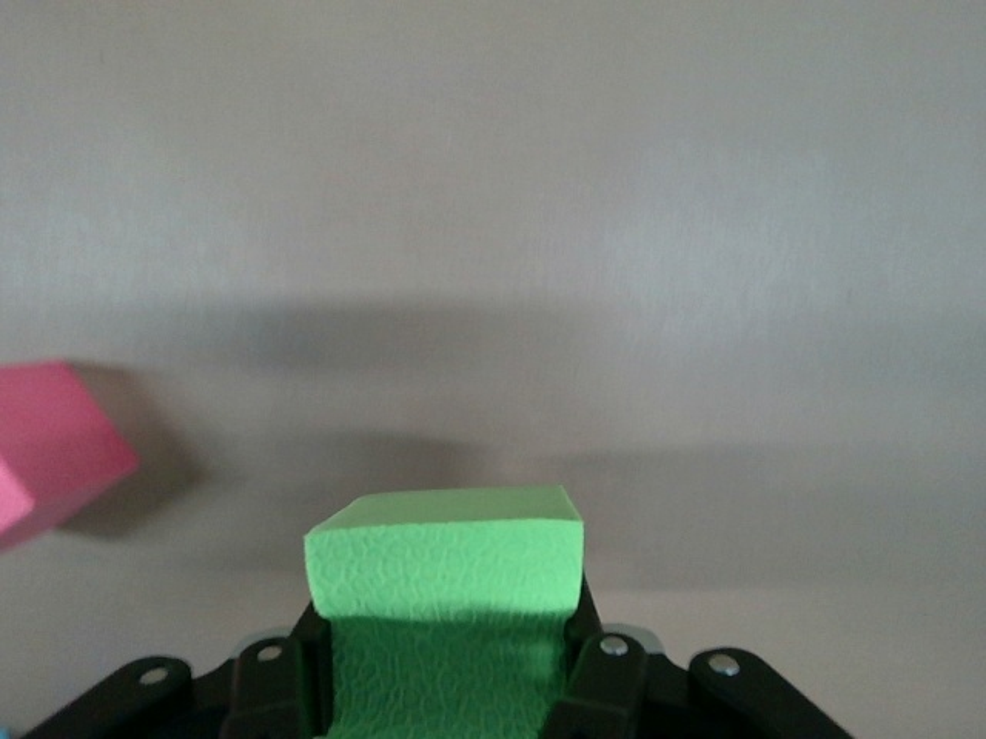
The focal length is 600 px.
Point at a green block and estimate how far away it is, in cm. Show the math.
Location: (447, 588)
Endpoints: (319, 612), (570, 612)
Span in pixels = 570 - 319 = 251 px
True span ~ 5.4 cm
Distance from the camera = focal length * true span / span in pixels = 600 * 5.4 / 251 = 12.9 cm
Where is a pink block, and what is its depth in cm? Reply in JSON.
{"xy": [63, 453], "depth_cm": 23.8}
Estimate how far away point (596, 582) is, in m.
0.264
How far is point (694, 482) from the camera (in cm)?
25.5
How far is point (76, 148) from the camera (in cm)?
25.8
